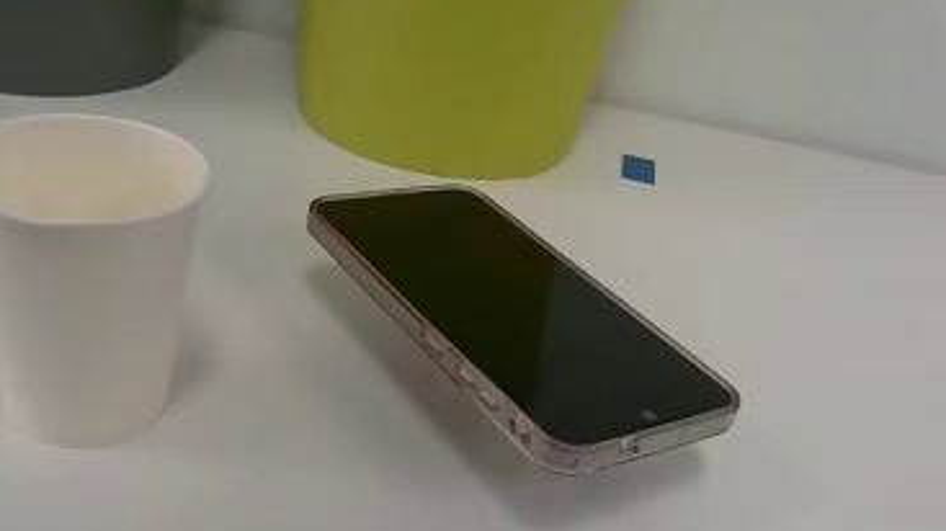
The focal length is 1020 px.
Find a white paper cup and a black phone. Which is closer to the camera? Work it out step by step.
White paper cup: at (76, 256), depth ≈ 26.2 cm
Black phone: at (563, 367), depth ≈ 31.8 cm
Comparison: 26.2 < 31.8
Closer: white paper cup
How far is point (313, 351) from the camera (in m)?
0.370
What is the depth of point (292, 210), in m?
0.466
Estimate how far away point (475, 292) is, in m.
0.349
